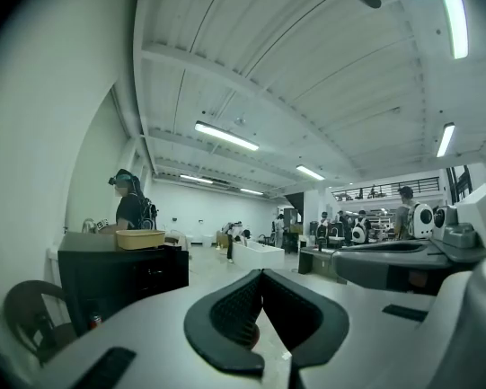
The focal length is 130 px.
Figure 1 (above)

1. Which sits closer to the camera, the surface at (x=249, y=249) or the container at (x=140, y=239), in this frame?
the container at (x=140, y=239)
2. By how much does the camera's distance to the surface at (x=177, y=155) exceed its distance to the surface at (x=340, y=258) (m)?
~3.56 m
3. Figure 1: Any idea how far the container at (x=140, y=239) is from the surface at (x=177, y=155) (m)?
~3.84 m
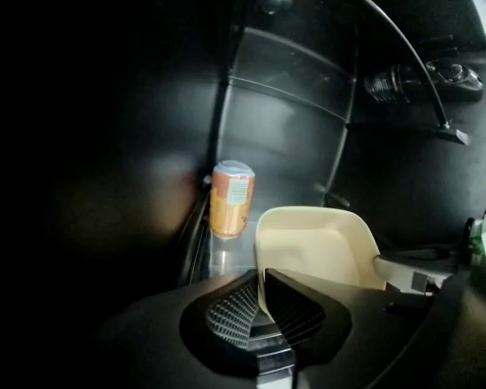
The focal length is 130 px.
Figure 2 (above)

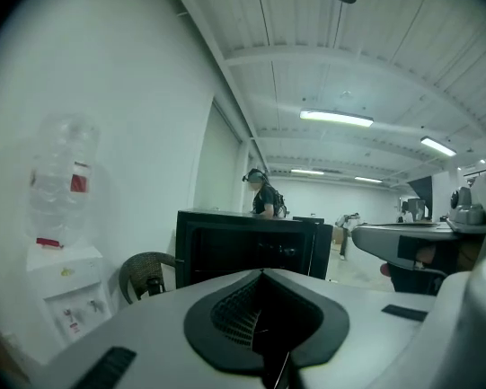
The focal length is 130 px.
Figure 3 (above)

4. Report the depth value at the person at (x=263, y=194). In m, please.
~1.47 m
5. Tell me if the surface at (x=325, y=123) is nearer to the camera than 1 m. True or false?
false
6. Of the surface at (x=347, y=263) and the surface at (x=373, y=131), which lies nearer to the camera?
the surface at (x=373, y=131)
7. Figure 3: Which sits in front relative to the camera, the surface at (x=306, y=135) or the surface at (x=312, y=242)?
the surface at (x=312, y=242)
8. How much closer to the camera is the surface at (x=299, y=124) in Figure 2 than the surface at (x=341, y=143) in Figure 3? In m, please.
2.15 m
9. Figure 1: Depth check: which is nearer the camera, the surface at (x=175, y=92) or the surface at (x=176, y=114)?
the surface at (x=175, y=92)
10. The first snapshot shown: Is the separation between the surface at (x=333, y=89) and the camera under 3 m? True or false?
true
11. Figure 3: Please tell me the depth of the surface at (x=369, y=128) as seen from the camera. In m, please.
~1.87 m
